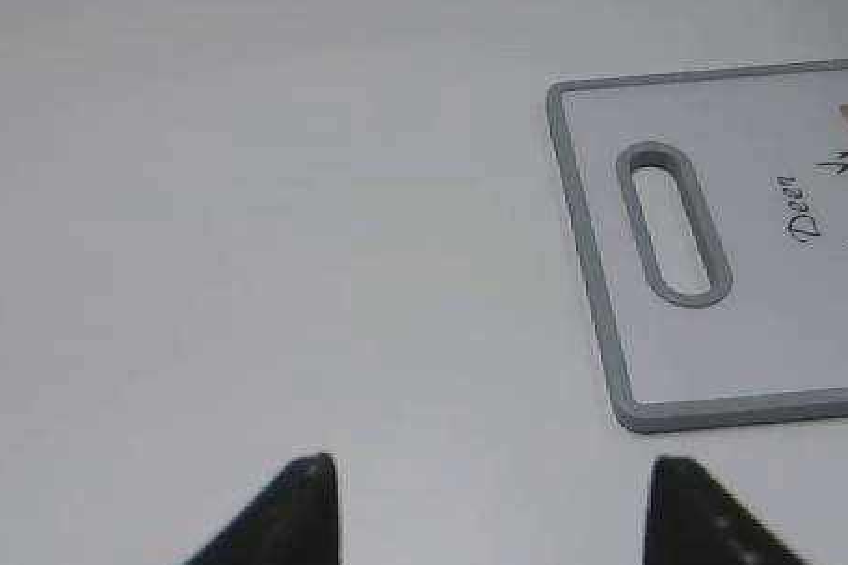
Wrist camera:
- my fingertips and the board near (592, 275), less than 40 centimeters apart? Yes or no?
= yes
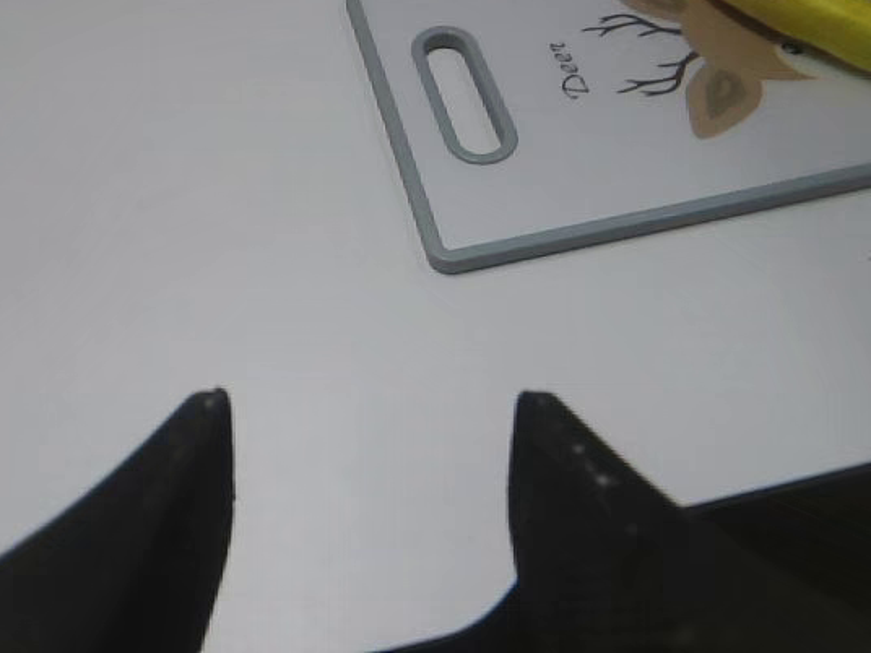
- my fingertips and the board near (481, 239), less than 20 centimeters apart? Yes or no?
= no
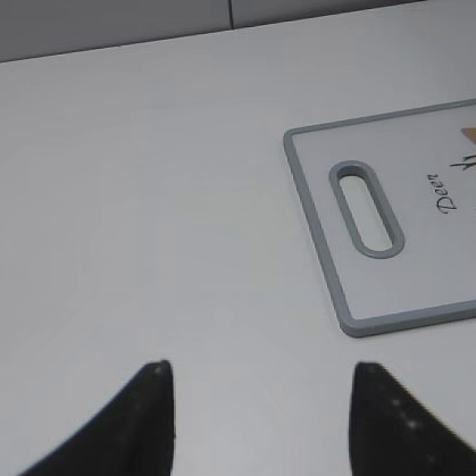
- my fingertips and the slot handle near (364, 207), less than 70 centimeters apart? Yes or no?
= yes
